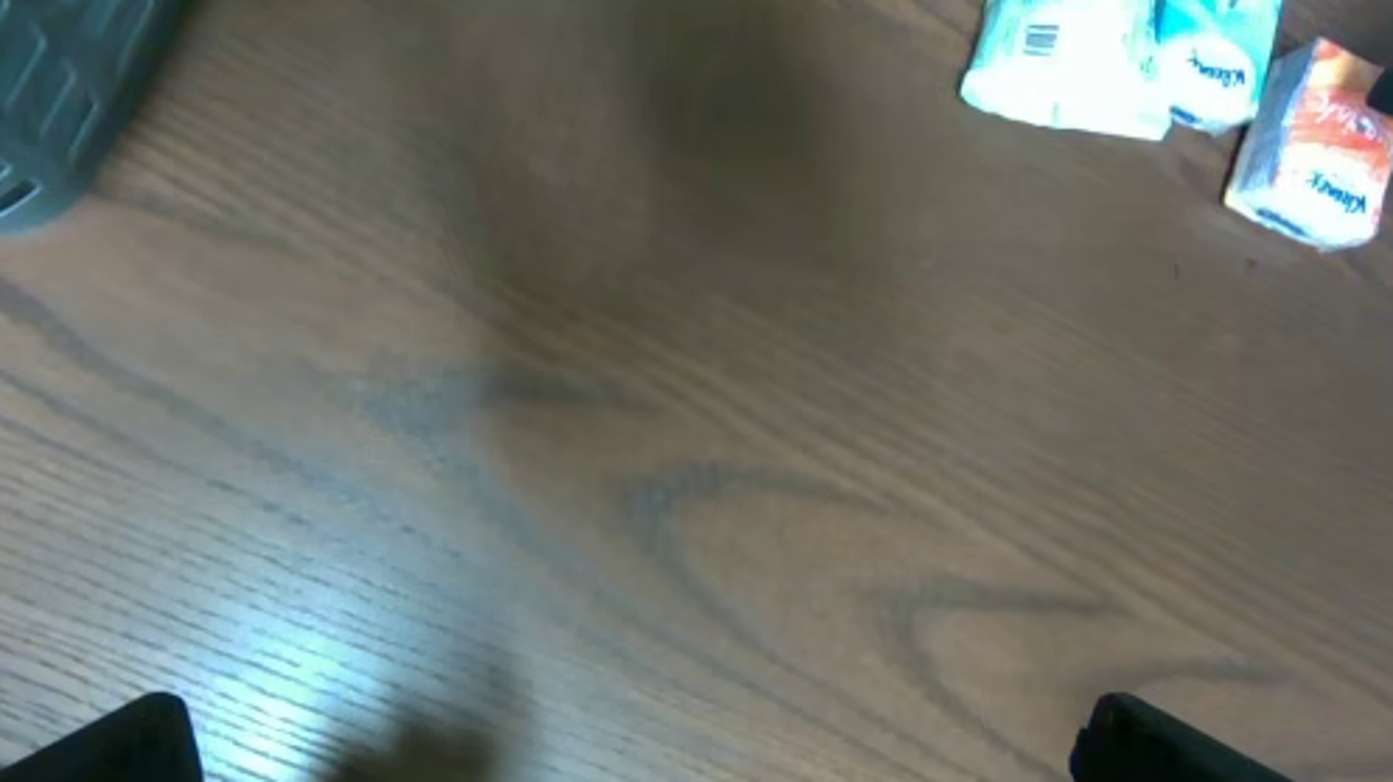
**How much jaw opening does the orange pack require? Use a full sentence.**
To fit around the orange pack, the fingers should spread 57 mm.

